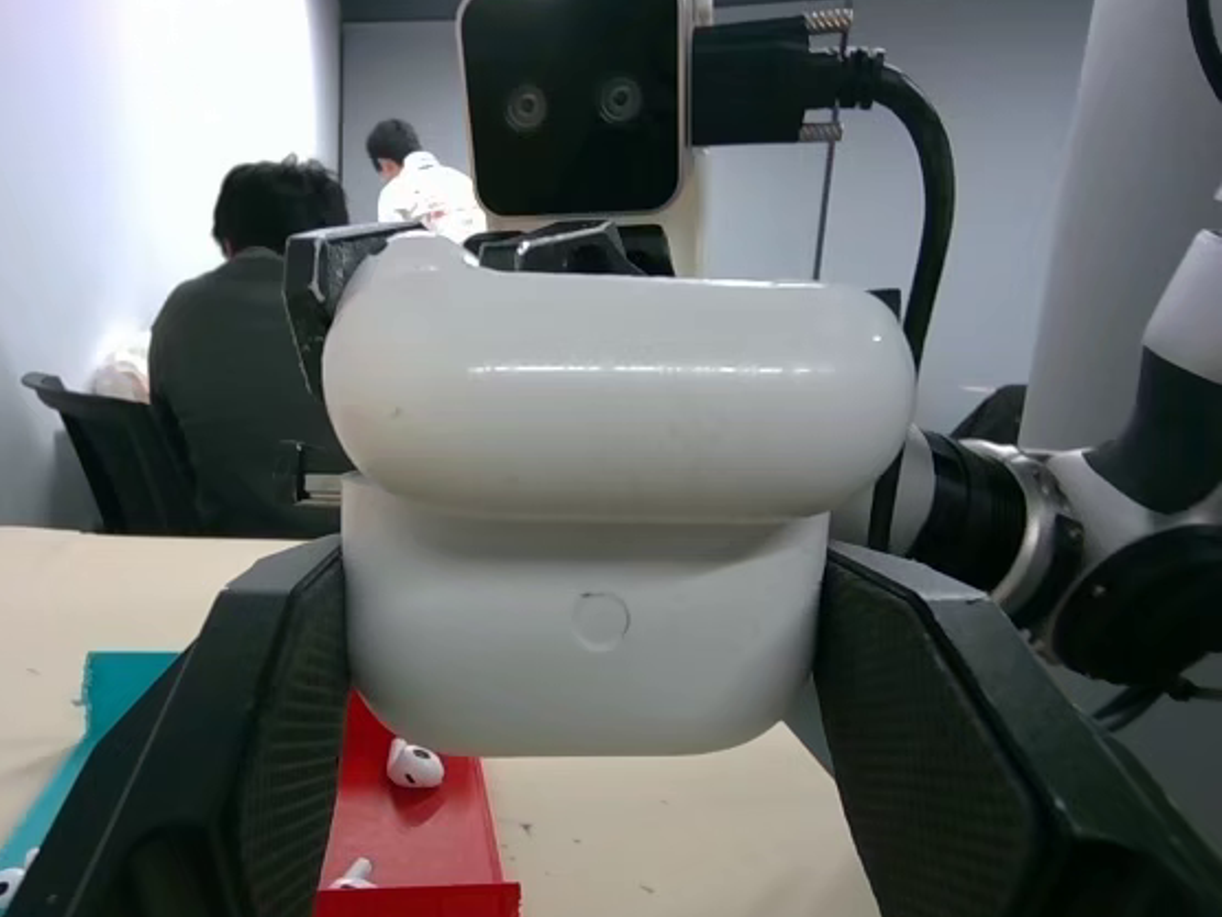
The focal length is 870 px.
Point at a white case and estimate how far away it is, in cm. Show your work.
Position in the image: (618, 531)
Edges: (570, 755), (632, 277)
Apparent size = sqrt((632 - 570)^2 + (755 - 277)^2) = 482 px
Real size ≈ 4.9 cm
Distance = focal length * real size / apparent size = 870 * 4.9 / 482 = 8.8 cm
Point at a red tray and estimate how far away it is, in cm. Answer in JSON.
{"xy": [418, 865], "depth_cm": 27.8}
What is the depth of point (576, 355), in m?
0.077
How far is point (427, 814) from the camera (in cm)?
30.5
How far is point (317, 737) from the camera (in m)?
0.078
